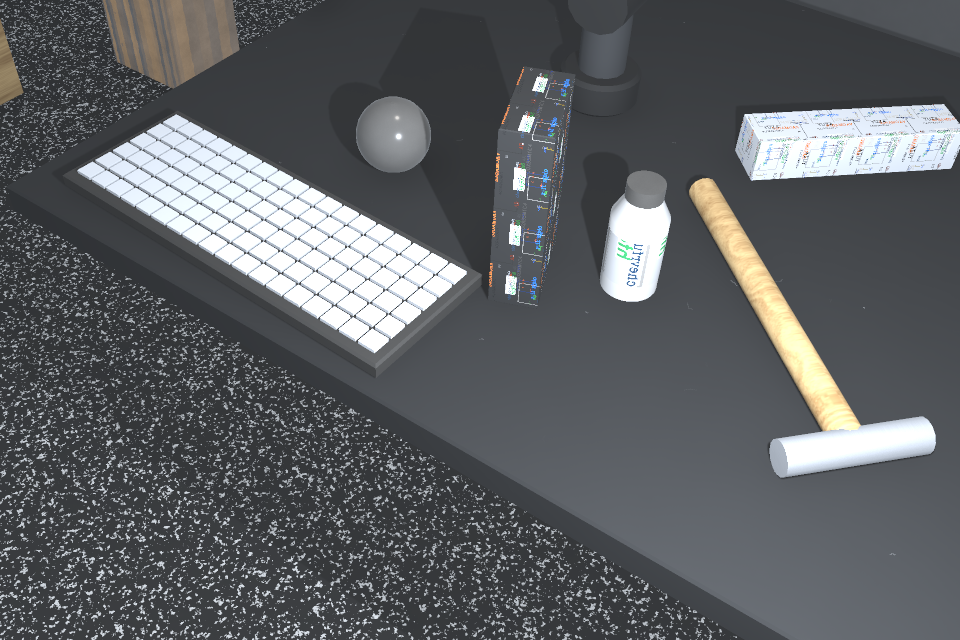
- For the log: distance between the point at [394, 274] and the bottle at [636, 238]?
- approximately 19.1 cm
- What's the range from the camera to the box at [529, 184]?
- approximately 73.6 cm
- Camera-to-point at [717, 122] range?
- approximately 101.4 cm
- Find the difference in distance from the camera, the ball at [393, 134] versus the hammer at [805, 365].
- approximately 13.4 cm
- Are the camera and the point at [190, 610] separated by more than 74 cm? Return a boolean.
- true
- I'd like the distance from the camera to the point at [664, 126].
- approximately 100.6 cm
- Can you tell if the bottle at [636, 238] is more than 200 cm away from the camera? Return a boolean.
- false
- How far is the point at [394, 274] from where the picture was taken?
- approximately 81.7 cm
